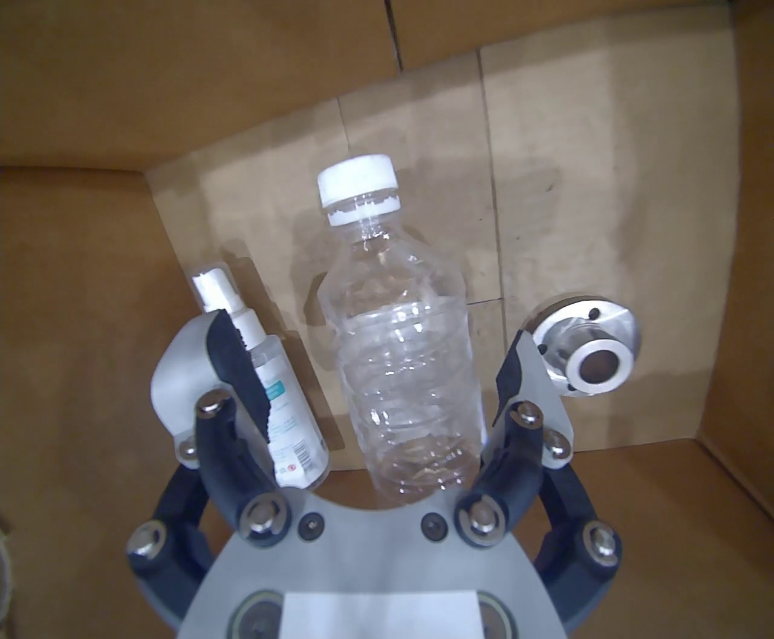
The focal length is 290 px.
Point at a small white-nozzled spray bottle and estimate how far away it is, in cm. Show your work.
Position in the image: (283, 412)
Edge pixels: (219, 268), (311, 485)
Size in the image = sqrt((311 - 219)**2 + (485 - 268)**2) = 236 px
Actual size ~ 17.6 cm
Distance = focal length * actual size / size in the image = 290 * 17.6 / 236 = 21.6 cm
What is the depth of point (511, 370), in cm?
10.8
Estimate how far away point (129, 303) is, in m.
0.18
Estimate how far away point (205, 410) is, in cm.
7.9
